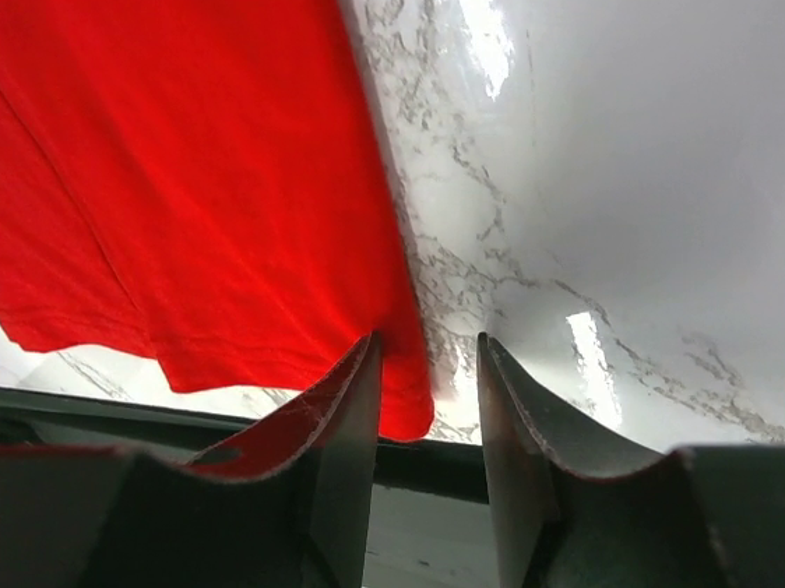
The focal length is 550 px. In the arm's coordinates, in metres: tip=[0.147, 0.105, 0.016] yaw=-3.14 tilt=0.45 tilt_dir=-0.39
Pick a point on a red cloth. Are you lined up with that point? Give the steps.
Red cloth: pixel (193, 212)
Spot straight below the gripper: (440, 325)
Offset right in the picture ~ -0.075 m
Offset up in the picture ~ 0.023 m
Picture right, in the arm's axes = (cos(yaw), sin(yaw)) = (cos(-3.14), sin(-3.14)) = (-1.000, -0.002)
Picture up, in the arm's axes = (-sin(yaw), cos(yaw)) = (0.002, -1.000)
Move = offset right * picture right + offset up * picture up = -0.075 * (-1.000, -0.002) + 0.023 * (0.002, -1.000) = (0.075, -0.023) m
New position = tip + move = (0.147, 0.105) + (0.075, -0.023) = (0.222, 0.082) m
Length of the move = sqrt(0.075**2 + (-0.023)**2) = 0.078 m
Lined up (within 0.02 m)? 0.078 >= 0.02, so no
